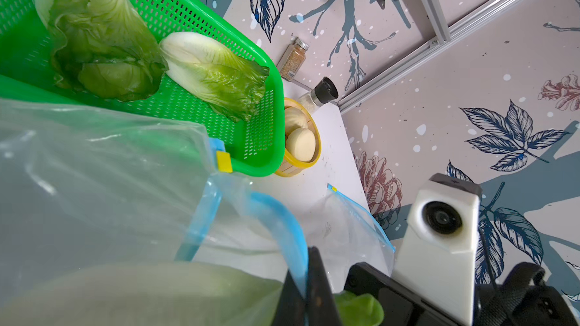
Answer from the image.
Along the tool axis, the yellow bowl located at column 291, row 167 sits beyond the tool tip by 328 millimeters.
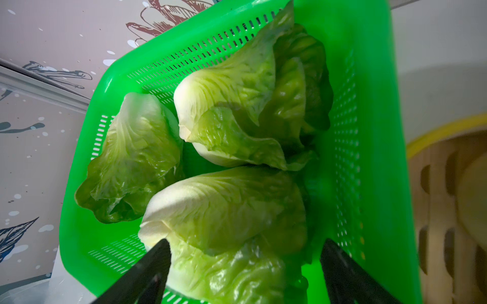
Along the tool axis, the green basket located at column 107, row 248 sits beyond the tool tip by 92 millimeters.
